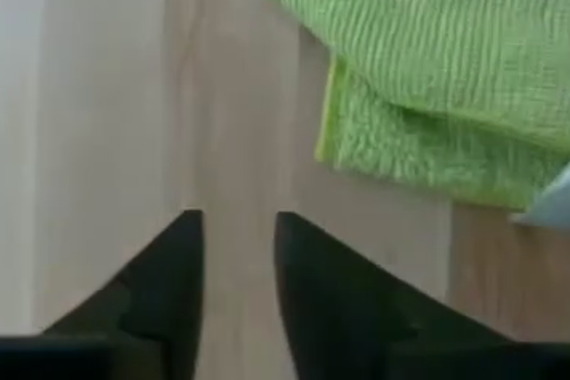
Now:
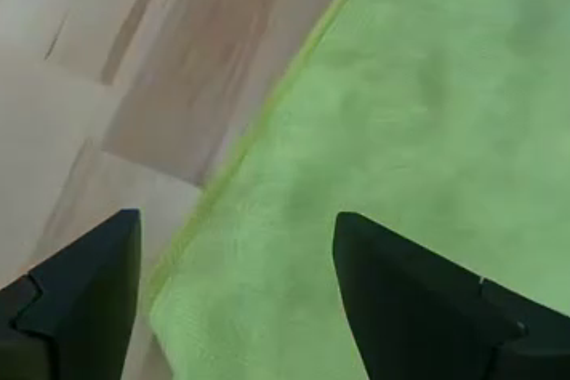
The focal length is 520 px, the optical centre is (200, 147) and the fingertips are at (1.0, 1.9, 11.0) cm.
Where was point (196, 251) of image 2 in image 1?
out of view
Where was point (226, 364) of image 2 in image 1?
[375, 5]
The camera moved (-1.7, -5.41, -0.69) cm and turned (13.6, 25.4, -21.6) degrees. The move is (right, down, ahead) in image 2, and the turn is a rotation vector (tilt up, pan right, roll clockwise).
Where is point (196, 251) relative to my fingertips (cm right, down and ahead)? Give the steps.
In image 1: out of view, so can't triangulate
Depth ≈ 17.1 cm
Right of the camera = (x - centre x) × depth / focal length = (196 - 200) × 17.1 / 520 = -0.1 cm
Down from the camera = (y - centre y) × depth / focal length = (251 - 147) × 17.1 / 520 = 3.4 cm
Offset = (right, down, depth) - fingertips = (-0.1, 3.4, 17.1) - (1.0, 1.9, 11.0) = (-1.1, 1.5, 6.1) cm
Between the fingers? no
